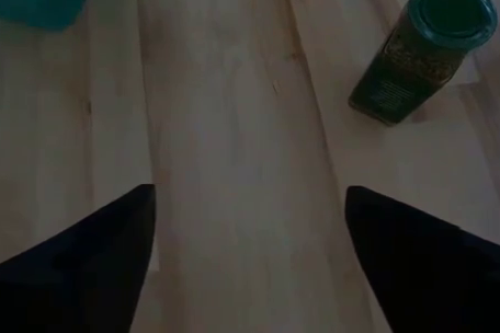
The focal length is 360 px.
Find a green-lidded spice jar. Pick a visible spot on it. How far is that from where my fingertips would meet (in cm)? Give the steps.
Where the fingertips would meet: at (258, 199), depth ≈ 10.9 cm
Green-lidded spice jar: at (447, 21), depth ≈ 18.6 cm
Ahead = object depth − fingertip depth = 18.6 − 10.9 = 7.7 cm
Right of the fingertips ≈ 10.7 cm
Down from the fingertips ≈ -8.0 cm
Distance = √(ahead² + right² + down²) = √(7.7² + 10.7² + (-8.0)²) = 15.4 cm
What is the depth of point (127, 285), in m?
0.083
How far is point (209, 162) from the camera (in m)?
0.280
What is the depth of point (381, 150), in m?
0.276
